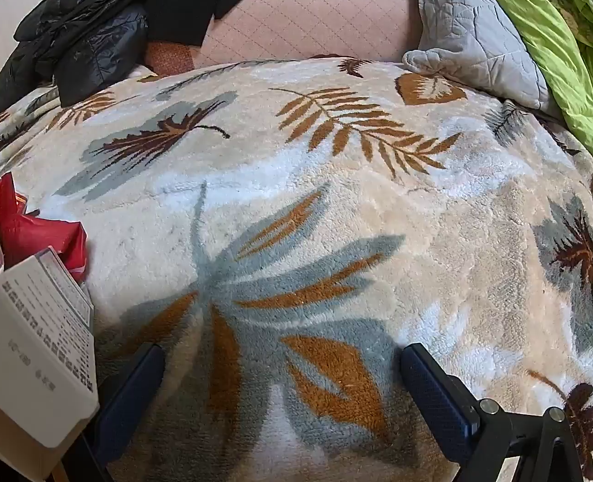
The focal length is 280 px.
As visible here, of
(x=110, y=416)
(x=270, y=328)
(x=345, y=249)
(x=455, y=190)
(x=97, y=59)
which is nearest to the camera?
(x=110, y=416)

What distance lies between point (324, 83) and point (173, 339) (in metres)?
0.29

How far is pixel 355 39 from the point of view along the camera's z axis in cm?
38.6

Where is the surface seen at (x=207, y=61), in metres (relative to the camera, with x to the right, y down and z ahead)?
(-0.138, -0.295, 0.374)

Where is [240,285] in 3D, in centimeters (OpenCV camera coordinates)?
(-2.4, 1.9, 11.8)

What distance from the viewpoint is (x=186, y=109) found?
0.768ft

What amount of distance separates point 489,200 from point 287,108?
0.574ft

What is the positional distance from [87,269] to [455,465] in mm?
198

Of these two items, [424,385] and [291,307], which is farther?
[291,307]

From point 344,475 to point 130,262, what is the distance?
0.441ft

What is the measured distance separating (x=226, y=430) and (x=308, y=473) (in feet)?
0.11

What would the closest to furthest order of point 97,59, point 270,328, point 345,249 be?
1. point 270,328
2. point 345,249
3. point 97,59

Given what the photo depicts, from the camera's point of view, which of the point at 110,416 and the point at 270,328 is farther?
the point at 270,328

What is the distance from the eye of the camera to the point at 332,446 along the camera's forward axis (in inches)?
3.10

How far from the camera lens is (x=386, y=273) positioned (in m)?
0.12

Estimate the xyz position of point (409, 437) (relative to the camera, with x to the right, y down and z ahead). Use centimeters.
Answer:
(4.4, 7.2, 8.0)

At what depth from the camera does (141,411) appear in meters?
0.07

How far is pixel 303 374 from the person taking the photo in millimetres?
96

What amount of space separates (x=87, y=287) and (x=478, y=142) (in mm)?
294

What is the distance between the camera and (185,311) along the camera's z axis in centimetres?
10.9

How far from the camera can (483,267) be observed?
0.12 meters

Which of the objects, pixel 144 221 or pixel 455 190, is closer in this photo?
pixel 144 221

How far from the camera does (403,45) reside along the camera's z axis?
15.61 inches
